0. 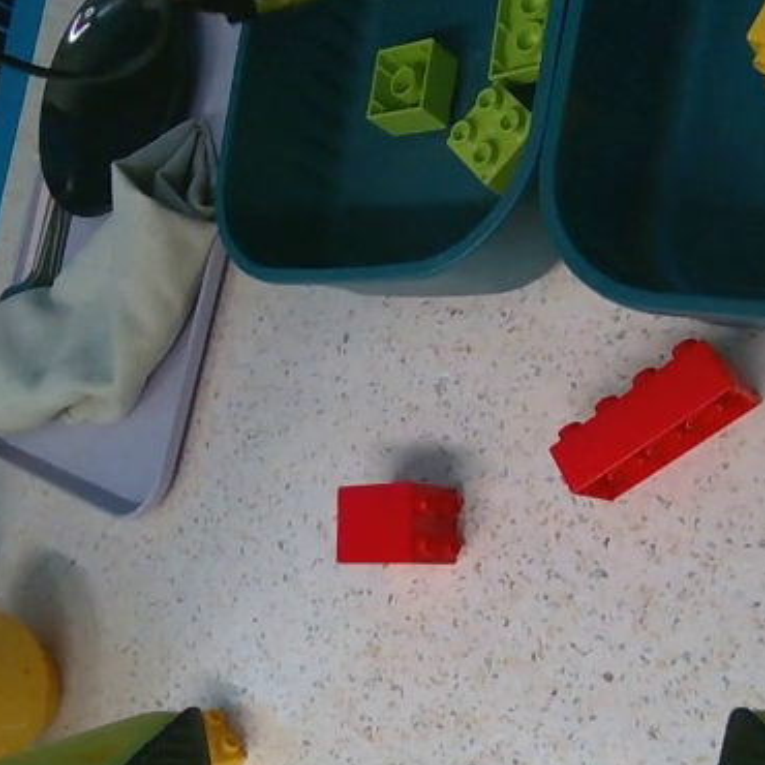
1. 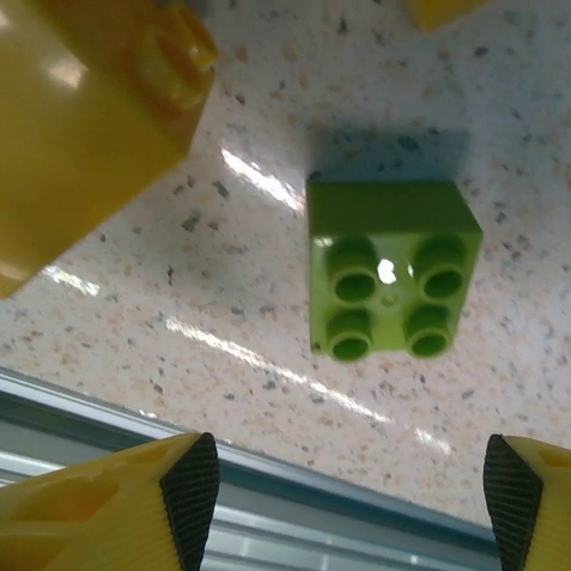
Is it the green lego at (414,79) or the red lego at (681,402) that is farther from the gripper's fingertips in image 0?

the green lego

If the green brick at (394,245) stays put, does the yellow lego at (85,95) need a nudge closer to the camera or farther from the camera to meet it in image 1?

farther

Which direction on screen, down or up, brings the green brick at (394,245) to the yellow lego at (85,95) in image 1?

up

